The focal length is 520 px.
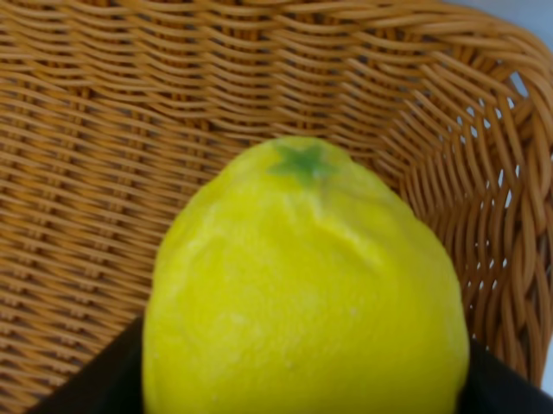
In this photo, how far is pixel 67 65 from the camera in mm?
196

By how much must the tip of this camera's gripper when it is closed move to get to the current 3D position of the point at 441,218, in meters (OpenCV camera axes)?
(0.052, -0.028, 0.058)

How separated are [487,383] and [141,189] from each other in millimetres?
141

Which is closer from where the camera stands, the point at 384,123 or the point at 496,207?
the point at 496,207

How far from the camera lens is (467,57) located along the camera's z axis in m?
0.16

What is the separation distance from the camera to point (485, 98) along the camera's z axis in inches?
6.45

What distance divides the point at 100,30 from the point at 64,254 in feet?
0.27

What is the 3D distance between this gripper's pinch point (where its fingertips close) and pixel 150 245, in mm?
94

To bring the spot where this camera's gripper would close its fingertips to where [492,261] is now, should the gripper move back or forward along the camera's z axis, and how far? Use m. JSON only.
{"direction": "forward", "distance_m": 0.032}

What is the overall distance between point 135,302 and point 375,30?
125 millimetres

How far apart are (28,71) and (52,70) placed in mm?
13

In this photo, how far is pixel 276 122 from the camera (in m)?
0.19

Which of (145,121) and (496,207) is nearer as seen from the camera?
(496,207)

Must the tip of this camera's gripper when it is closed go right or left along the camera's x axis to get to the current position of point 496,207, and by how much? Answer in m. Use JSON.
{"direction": "right", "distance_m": 0.060}

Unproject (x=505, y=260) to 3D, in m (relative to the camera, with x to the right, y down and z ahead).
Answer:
(0.065, 0.014, 0.148)

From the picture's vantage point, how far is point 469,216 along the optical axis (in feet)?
0.54

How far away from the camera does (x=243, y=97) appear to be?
18.8 cm

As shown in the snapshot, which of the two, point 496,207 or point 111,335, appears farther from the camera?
point 111,335

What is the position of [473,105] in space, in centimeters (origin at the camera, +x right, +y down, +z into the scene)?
(6.2, -3.3, 16.6)

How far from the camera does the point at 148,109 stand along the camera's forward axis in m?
0.20

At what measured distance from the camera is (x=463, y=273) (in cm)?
16.0

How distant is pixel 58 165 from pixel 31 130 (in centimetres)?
1.8

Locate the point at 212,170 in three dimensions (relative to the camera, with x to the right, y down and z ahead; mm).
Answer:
(-25, -15, 200)

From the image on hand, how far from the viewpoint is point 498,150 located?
15.7cm
